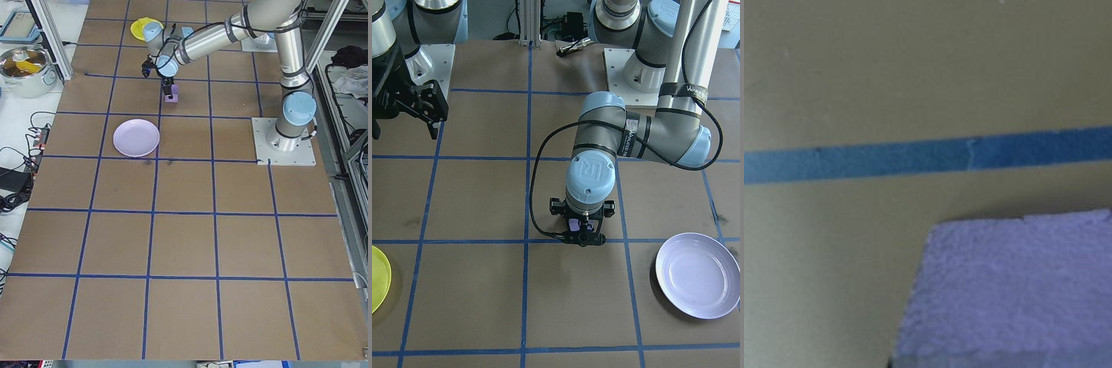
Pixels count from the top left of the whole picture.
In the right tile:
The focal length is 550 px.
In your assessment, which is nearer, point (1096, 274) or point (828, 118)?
point (1096, 274)

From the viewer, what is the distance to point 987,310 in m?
0.12

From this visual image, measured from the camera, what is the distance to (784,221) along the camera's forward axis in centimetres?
17.3

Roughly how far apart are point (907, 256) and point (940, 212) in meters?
0.02

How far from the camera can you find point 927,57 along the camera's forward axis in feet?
0.48

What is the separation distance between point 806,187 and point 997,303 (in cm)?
7.3

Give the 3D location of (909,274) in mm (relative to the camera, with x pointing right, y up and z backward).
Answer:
(-6, -28, -174)

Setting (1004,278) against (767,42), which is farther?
(767,42)

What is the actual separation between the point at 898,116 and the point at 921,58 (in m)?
0.02

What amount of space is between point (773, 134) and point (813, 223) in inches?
1.16

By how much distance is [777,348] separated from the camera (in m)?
0.19

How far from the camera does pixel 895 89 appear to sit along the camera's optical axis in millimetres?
151

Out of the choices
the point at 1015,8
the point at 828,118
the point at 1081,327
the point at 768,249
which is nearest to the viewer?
the point at 1081,327

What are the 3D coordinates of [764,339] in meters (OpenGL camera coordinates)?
(-0.054, -0.052, -0.193)

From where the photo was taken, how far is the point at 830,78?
15.2cm

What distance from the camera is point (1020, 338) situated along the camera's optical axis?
109 millimetres

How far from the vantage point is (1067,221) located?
153 mm

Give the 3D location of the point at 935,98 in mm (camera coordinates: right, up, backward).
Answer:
(2, 23, -150)

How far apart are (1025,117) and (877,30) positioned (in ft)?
0.15

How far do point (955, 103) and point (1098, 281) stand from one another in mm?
60

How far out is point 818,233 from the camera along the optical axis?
173 mm

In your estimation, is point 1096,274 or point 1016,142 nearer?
point 1096,274

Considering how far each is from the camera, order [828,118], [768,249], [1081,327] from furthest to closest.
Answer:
1. [768,249]
2. [828,118]
3. [1081,327]
